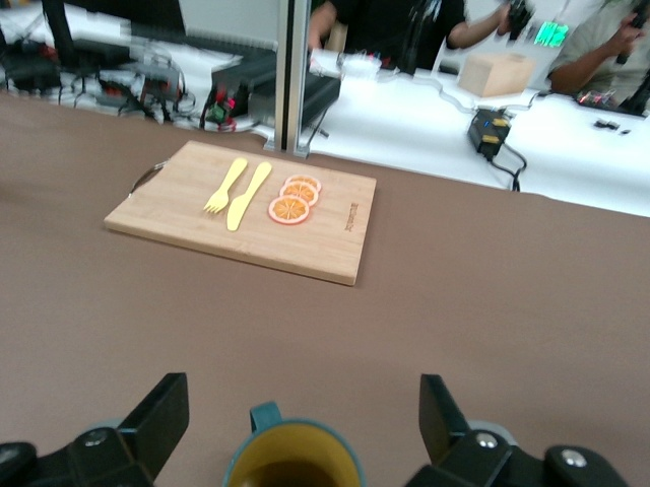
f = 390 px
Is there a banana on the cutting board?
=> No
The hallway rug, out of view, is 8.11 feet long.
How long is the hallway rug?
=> 8.11 feet
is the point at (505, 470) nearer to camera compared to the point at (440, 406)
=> Yes.
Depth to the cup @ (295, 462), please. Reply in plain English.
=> Looks like 255 millimeters.
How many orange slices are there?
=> Three
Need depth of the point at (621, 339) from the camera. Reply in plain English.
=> Close to 461 millimeters.
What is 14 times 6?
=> 14 times 6 is 84.
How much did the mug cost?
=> I can't tell the mug's price from the photo.
